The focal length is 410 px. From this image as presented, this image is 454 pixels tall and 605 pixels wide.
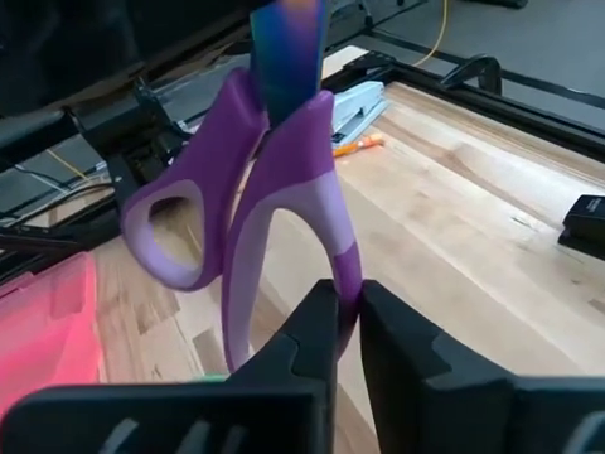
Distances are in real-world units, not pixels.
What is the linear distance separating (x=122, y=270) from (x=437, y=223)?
0.352 m

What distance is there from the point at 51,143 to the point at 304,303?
0.868m

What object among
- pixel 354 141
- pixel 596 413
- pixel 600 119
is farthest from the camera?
pixel 600 119

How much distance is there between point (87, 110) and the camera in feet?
1.432

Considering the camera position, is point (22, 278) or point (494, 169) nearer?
point (494, 169)

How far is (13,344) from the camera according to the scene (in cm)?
43.2

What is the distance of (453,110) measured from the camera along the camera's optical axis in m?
0.511

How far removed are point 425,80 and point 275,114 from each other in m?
0.528

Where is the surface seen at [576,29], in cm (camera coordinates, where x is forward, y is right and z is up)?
(230.3, 158.6, 114.2)

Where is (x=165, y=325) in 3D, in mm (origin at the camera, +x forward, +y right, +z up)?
(393, -130, -95)

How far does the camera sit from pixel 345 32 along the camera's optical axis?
326.4cm

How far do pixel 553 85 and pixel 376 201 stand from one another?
6.753 feet

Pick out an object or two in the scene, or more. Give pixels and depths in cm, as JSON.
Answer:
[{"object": "purple handle", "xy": [335, 240], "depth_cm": 9.6}]

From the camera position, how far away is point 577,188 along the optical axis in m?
0.365

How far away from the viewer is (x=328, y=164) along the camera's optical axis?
9.3cm

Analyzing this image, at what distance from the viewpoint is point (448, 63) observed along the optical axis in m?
2.437

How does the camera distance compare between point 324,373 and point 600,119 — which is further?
point 600,119

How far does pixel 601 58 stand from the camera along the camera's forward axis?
6.651 ft
